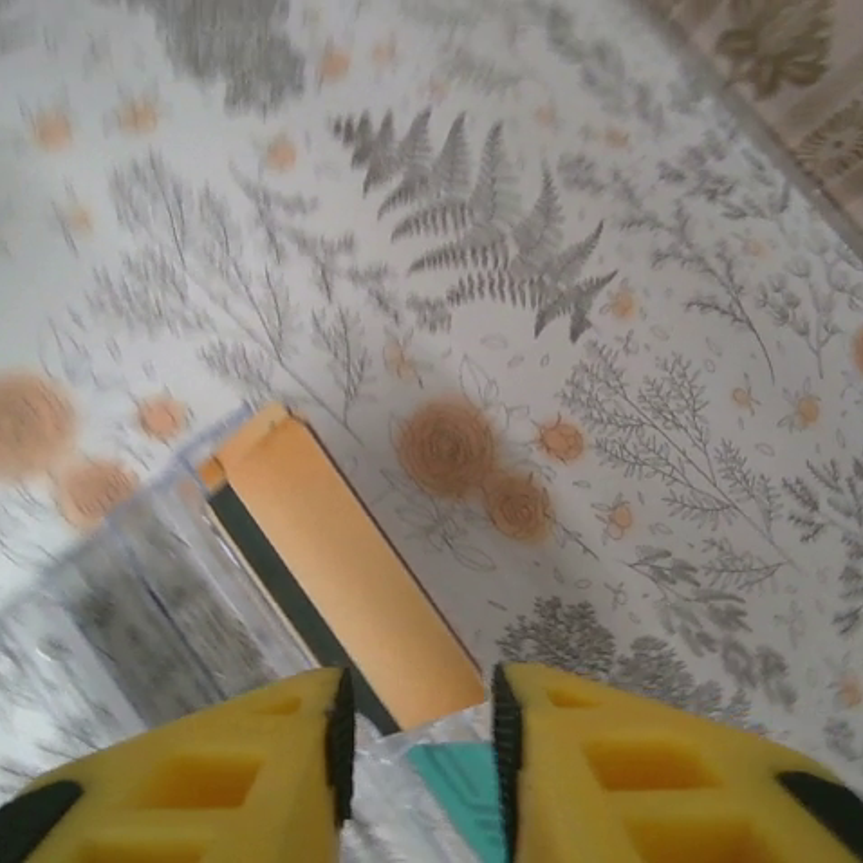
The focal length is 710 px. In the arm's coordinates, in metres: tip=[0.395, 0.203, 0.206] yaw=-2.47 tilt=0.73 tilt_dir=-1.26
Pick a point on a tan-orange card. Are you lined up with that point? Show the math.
Tan-orange card: at (349, 575)
Going straight down, the gripper lands at: (299, 647)
Gap right in the picture ≈ 0.009 m
Gap up in the picture ≈ 0.020 m
Picture right, in the arm's axes = (cos(yaw), sin(yaw)) = (cos(-2.47), sin(-2.47)) = (-0.783, -0.622)
Picture up, in the arm's axes = (-sin(yaw), cos(yaw)) = (0.622, -0.783)
Move = gap right × picture right + gap up × picture up = 0.009 × (-0.783, -0.622) + 0.020 × (0.622, -0.783) = (0.005, -0.021) m
New position = tip + move = (0.395, 0.203) + (0.005, -0.021) = (0.400, 0.182) m
Length of the move = √(0.005² + (-0.021)²) = 0.022 m
Lined up (within 0.02 m)? 0.022 ≥ 0.02, so no
